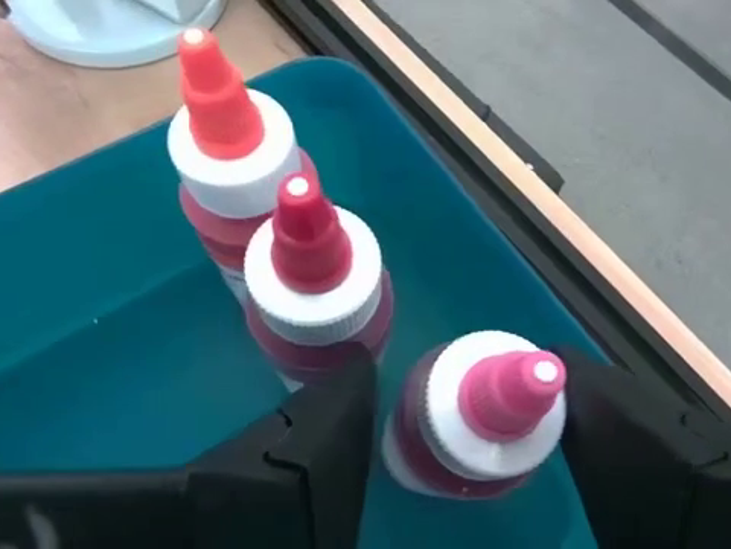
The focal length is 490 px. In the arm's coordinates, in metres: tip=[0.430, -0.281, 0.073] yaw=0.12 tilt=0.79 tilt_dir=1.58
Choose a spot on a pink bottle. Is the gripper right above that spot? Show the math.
Pink bottle: at (472, 429)
Spot straight below the gripper: (463, 360)
Error right in the picture ≈ -0.003 m
Error up in the picture ≈ -0.017 m
Picture right, in the arm's axes = (cos(yaw), sin(yaw)) = (cos(0.12), sin(0.12)) = (0.993, 0.120)
Picture up, in the arm's axes = (-sin(yaw), cos(yaw)) = (-0.120, 0.993)
Move = error right · picture right + error up · picture up = -0.003 · (0.993, 0.120) + (-0.017) · (-0.120, 0.993) = (-0.001, -0.017) m
New position = tip + move = (0.430, -0.281) + (-0.001, -0.017) = (0.429, -0.298) m
Distance to move = √((-0.001)² + (-0.017)²) = 0.017 m
Lined up (within 0.02 m)? 0.017 < 0.02, so yes
